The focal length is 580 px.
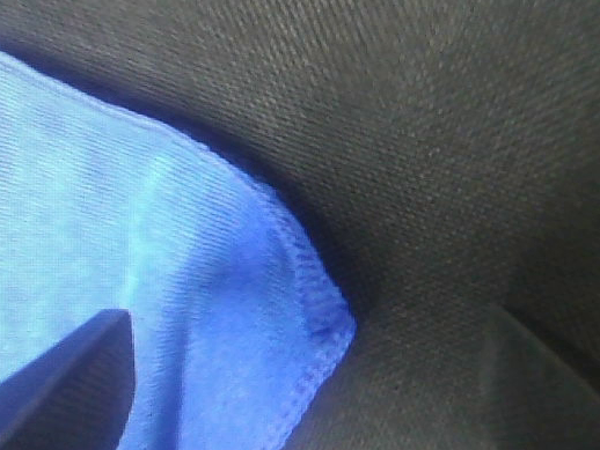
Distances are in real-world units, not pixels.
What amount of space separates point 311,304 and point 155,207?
4.0cm

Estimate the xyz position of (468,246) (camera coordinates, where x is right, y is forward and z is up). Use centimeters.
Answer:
(3.3, 11.5, -0.4)

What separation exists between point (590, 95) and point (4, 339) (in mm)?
142

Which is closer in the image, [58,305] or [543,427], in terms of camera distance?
[543,427]

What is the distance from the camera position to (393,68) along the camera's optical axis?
11.1 cm

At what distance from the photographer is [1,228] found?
0.140 meters

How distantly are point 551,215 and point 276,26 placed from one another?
0.065 metres

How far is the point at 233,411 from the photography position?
134mm

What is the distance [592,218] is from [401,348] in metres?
0.045

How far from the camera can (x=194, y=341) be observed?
13.3 cm

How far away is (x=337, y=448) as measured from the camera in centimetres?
12.8

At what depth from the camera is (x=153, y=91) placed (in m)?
0.124

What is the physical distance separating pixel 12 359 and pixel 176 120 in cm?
7.5

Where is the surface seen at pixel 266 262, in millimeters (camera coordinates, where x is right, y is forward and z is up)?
(-7, 124, -8)

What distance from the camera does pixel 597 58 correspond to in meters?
0.103

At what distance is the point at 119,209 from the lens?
132 mm

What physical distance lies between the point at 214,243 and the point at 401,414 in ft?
0.175

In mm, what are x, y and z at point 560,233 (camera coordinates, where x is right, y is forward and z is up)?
(49, 110, -1)

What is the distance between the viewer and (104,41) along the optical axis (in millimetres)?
124
